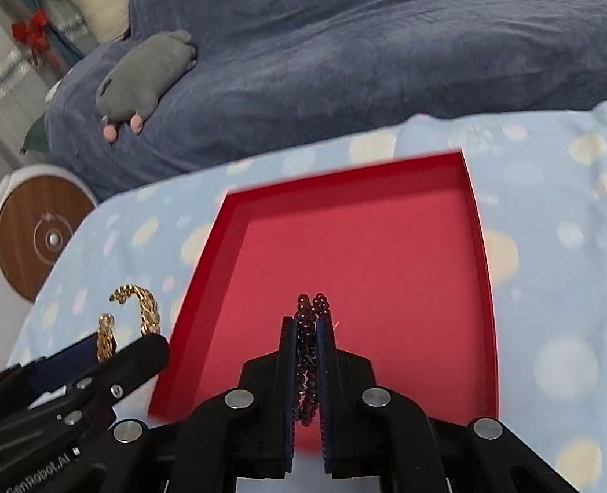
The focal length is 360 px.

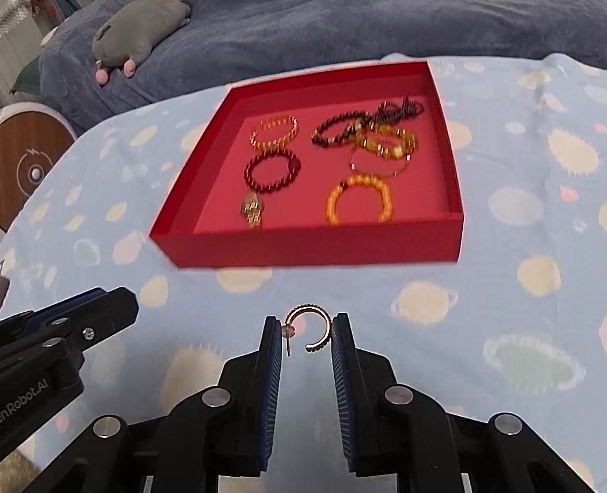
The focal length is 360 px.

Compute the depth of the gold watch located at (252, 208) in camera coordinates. about 12.7 in
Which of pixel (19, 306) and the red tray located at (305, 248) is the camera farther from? pixel (19, 306)
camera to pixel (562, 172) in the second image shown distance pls about 10.2 in
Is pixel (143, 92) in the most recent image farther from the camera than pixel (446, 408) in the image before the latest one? yes
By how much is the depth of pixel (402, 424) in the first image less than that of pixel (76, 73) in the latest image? 36.0 in
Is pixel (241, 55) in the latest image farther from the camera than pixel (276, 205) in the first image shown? yes
